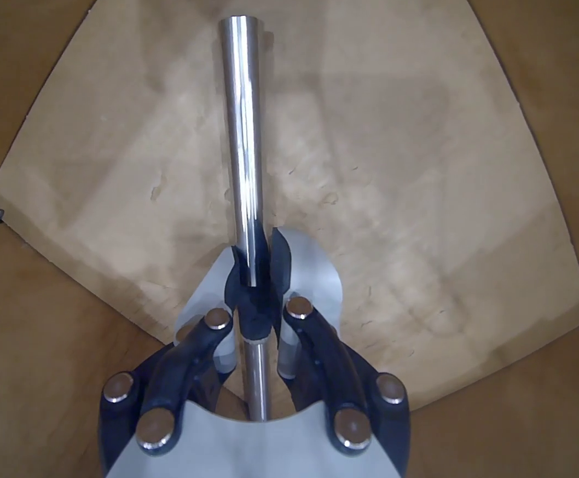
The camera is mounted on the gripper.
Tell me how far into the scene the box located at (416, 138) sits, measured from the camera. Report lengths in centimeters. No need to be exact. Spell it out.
Twelve centimetres
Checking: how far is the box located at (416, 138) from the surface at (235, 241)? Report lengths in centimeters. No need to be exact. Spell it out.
Ten centimetres
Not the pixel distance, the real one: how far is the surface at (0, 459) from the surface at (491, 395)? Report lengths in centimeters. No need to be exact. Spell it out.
Twenty-five centimetres
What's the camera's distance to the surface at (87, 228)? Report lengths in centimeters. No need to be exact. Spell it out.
Thirteen centimetres
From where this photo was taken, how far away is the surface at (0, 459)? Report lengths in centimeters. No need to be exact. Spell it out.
Eight centimetres
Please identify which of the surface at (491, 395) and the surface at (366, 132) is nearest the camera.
The surface at (366, 132)
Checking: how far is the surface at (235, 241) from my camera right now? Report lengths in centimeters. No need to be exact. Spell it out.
Thirteen centimetres
